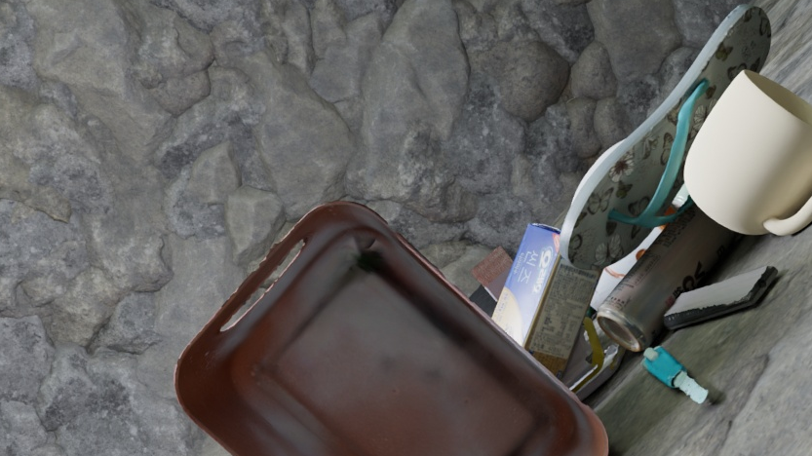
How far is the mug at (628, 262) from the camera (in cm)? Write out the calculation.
Endpoints: (660, 225), (592, 308)
True span ≈ 10.3 cm
Span in pixels = √((660 − 592)² + (308 − 225)²) = 107 px
Focal length ≈ 890 px
Distance = focal length × true span / span in pixels = 890 × 10.3 / 107 = 85.7 cm
